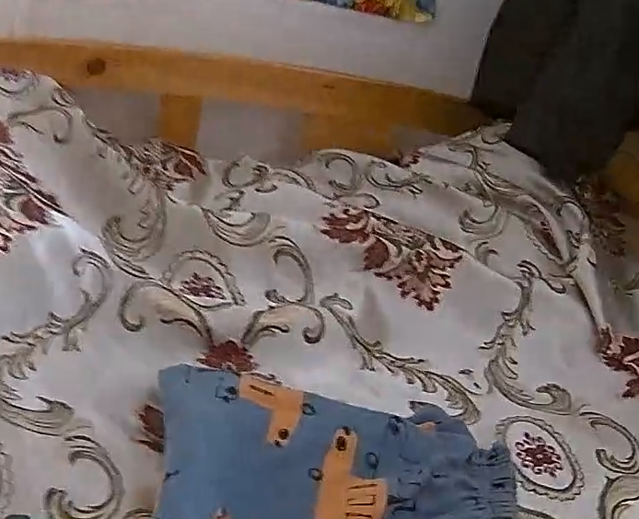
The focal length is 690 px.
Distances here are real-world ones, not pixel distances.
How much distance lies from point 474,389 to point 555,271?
0.601 feet

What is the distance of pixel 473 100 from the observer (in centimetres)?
84.2

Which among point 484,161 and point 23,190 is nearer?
point 23,190

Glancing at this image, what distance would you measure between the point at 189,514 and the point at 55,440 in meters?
0.121

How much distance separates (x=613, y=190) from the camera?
2.732 ft

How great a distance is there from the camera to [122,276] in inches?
19.66

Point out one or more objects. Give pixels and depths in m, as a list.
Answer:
- wooden bed rail (117, 74): 0.750 m

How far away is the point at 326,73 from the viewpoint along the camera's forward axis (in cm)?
84.1

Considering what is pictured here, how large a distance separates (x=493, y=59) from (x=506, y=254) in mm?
287

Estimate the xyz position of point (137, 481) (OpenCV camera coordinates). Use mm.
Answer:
(-104, 126, 366)

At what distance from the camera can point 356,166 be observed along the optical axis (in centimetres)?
79.6

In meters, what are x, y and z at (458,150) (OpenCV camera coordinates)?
(0.169, -0.135, 0.817)

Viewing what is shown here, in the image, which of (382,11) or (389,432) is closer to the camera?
(389,432)

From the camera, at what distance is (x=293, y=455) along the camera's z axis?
368 millimetres

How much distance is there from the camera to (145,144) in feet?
2.400

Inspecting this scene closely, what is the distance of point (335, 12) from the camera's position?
87.4cm

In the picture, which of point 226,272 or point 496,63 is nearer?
point 226,272

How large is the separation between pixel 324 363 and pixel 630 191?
1.702 ft
